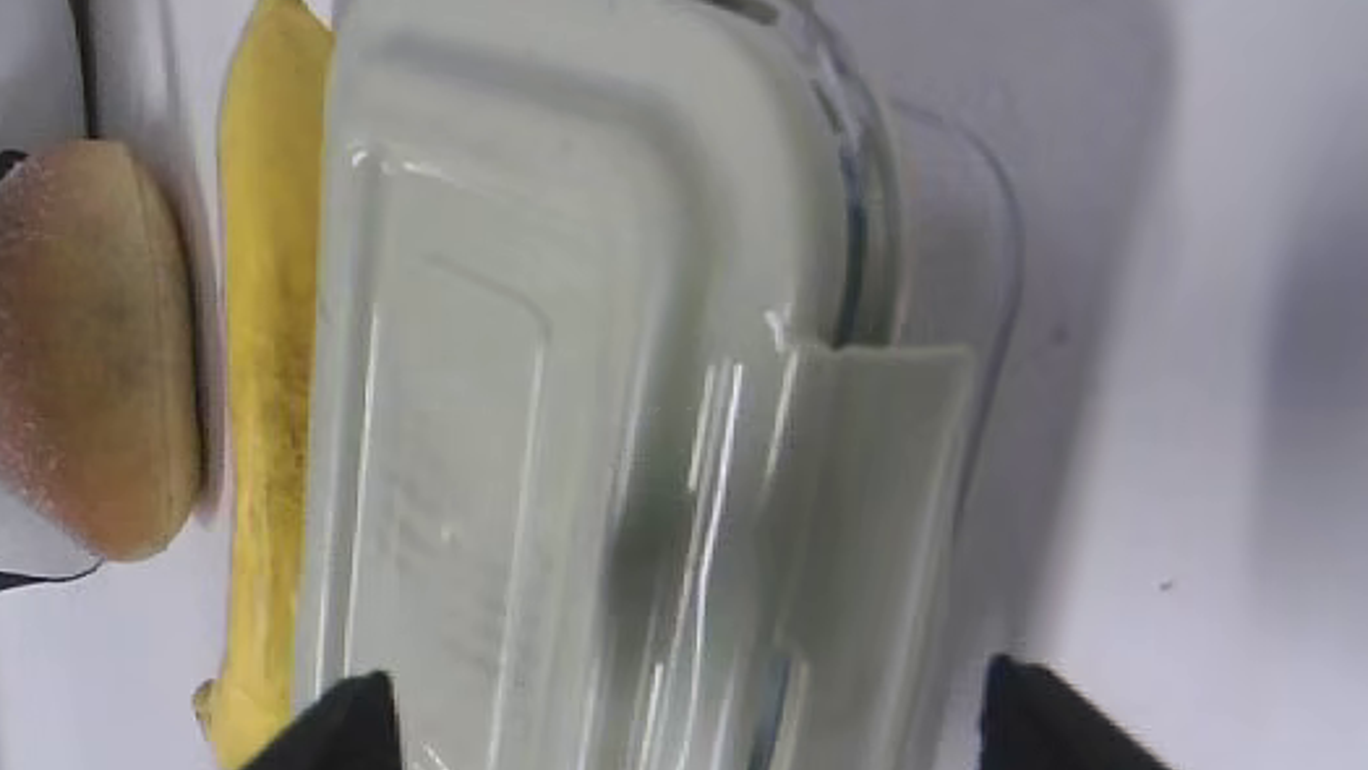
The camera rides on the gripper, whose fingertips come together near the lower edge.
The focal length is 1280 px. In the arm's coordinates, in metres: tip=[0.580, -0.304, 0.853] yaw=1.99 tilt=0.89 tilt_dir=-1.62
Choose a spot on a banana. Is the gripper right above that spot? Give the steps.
Banana: pixel (270, 126)
Where the gripper would land: (792, 724)
Gap right in the image ≈ -0.160 m
Gap up in the image ≈ 0.089 m
Image right, in the arm's axes = (cos(yaw), sin(yaw)) = (cos(1.99), sin(1.99)) = (-0.407, 0.913)
Image up, in the arm's axes = (-sin(yaw), cos(yaw)) = (-0.913, -0.407)
Move = gap right × image right + gap up × image up = -0.160 × (-0.407, 0.913) + 0.089 × (-0.913, -0.407) = (-0.016, -0.182) m
New position = tip + move = (0.580, -0.304) + (-0.016, -0.182) = (0.564, -0.486) m
Distance to move = √((-0.016)² + (-0.182)²) = 0.183 m
Lined up (within 0.02 m)? 0.183 ≥ 0.02, so no
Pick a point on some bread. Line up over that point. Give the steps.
Bread: pixel (69, 348)
Where the gripper would land: (792, 724)
Gap right in the image ≈ -0.268 m
Gap up in the image ≈ 0.047 m
Image right, in the arm's axes = (cos(yaw), sin(yaw)) = (cos(1.99), sin(1.99)) = (-0.407, 0.913)
Image up, in the arm's axes = (-sin(yaw), cos(yaw)) = (-0.913, -0.407)
Move = gap right × image right + gap up × image up = -0.268 × (-0.407, 0.913) + 0.047 × (-0.913, -0.407) = (0.066, -0.264) m
New position = tip + move = (0.580, -0.304) + (0.066, -0.264) = (0.646, -0.568) m
Distance to move = √(0.066² + (-0.264)²) = 0.272 m
Lined up already (within 0.02 m)? 0.272 ≥ 0.02, so no
